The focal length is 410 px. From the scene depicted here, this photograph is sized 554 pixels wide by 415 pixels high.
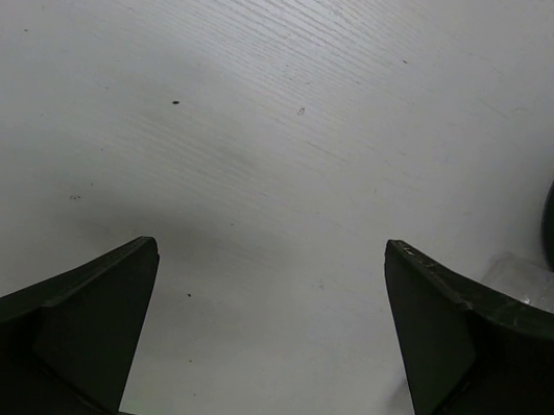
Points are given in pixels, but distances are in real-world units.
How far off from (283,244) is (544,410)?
0.219 meters

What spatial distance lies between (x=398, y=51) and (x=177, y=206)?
0.169 meters

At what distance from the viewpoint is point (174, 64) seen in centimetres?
22.9

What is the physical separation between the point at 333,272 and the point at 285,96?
0.415 feet

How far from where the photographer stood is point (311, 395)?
318mm

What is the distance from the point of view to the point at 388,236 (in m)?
0.293

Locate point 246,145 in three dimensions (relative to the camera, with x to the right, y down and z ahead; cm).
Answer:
(-1.8, -3.8, 25.1)

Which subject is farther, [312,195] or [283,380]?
[283,380]

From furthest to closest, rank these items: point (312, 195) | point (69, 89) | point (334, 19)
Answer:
point (312, 195)
point (334, 19)
point (69, 89)

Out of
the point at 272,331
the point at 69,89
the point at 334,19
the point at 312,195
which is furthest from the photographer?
the point at 272,331

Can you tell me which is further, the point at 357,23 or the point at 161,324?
the point at 161,324

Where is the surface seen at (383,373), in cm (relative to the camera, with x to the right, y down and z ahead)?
(8.6, 13.4, 32.9)

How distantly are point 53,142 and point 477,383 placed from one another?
231 mm

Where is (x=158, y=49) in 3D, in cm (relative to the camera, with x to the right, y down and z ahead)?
(-6.6, -8.7, 22.5)

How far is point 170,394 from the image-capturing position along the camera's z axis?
0.289 m

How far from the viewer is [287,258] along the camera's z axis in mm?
279

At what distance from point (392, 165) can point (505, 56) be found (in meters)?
0.108

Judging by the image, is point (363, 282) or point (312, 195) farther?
point (363, 282)

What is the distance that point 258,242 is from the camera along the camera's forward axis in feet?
0.889

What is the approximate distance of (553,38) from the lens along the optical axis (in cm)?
27.9

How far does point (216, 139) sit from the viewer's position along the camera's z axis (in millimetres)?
246

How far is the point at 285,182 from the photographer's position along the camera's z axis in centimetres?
26.4

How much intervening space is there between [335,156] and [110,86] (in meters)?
0.141
